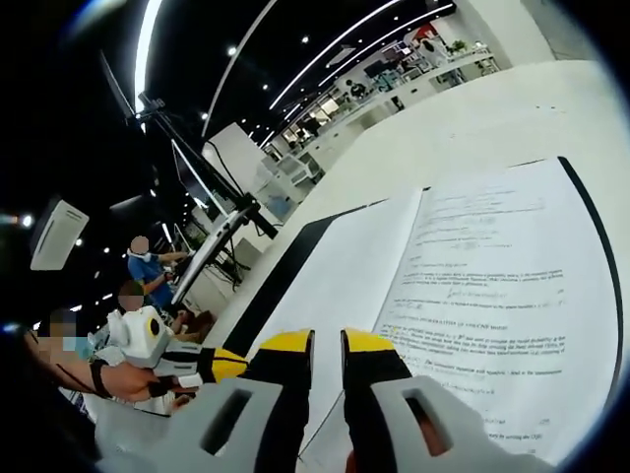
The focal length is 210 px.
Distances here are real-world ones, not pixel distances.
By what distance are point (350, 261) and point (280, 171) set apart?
3382mm

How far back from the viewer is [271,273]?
405 mm

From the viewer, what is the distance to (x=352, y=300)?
0.195 meters

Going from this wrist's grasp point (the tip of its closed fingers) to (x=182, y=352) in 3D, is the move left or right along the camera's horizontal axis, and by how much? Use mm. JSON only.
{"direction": "left", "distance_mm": 201}

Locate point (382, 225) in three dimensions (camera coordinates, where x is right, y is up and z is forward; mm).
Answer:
(74, 20, 252)

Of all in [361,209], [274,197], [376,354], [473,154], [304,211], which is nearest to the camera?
[376,354]

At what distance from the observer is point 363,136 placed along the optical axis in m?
0.841

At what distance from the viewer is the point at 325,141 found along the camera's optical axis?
253.7 cm

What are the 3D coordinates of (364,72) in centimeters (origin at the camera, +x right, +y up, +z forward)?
(108.7, 441.6, 404.3)

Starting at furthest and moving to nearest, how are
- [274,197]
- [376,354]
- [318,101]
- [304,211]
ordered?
[318,101] > [274,197] > [304,211] > [376,354]

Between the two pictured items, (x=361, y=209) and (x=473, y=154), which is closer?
(x=473, y=154)

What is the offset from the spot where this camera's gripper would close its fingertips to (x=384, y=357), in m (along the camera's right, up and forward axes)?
(0.023, 0.011, -0.047)

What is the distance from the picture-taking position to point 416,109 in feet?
1.991

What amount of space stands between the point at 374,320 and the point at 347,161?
61.2 cm

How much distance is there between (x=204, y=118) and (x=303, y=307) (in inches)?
177.56

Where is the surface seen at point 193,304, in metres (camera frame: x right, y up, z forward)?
(-1.139, -0.559, 1.511)

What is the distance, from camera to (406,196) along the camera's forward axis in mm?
257

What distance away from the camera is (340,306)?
20.1cm

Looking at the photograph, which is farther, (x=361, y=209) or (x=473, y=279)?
(x=361, y=209)

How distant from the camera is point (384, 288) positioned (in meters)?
0.176

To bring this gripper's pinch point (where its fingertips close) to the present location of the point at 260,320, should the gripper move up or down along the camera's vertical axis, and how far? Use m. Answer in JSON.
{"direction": "down", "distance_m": 0.062}

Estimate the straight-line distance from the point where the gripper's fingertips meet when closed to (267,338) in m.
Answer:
0.157

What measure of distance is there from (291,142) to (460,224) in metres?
5.524

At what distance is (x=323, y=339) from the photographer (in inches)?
7.09

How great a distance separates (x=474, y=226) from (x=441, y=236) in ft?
0.110

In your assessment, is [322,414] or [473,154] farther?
[473,154]

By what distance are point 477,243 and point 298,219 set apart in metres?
0.462
